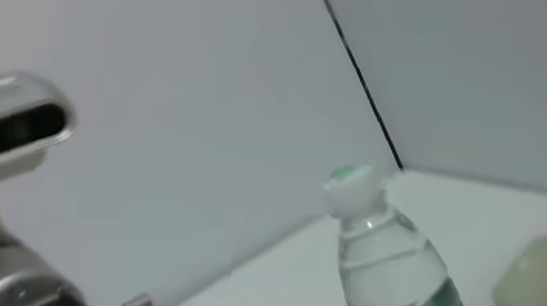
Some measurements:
the white cap at [354, 188] - width	3.2 centimeters.
distance between the bottle at [402, 296] and the white cap at [354, 188]	6.5 centimeters.
the bottle at [402, 296] depth (from camera)	50.5 centimeters.
